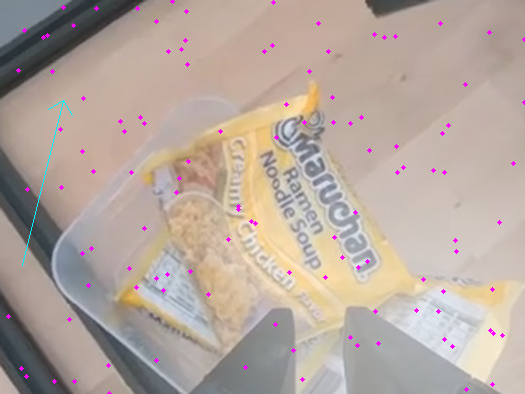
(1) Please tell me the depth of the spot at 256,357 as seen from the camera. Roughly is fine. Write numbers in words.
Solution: seventy-seven millimetres
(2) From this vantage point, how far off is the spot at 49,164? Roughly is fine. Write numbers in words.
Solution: three hundred ninety-four millimetres
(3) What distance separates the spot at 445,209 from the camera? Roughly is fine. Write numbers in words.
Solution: three hundred eighty-two millimetres
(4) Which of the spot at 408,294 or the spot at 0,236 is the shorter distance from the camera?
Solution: the spot at 408,294
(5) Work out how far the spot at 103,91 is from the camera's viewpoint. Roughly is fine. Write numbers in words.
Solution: four hundred seven millimetres
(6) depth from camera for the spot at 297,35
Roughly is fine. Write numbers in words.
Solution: four hundred seventeen millimetres
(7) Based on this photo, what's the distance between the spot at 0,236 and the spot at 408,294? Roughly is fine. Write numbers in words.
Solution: two hundred seventy-two millimetres
